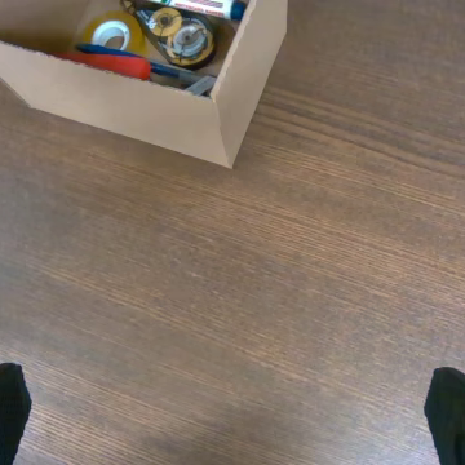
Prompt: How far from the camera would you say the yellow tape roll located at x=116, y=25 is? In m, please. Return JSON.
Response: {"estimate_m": 0.359}

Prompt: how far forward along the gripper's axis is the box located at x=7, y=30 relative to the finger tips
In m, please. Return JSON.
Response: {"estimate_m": 0.273}

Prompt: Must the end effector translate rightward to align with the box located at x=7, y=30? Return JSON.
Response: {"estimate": false}

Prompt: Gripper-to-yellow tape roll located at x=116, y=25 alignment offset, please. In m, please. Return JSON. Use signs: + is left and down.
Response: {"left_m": 0.099, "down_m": -0.083}

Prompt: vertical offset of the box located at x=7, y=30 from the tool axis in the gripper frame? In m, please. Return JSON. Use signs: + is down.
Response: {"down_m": -0.079}

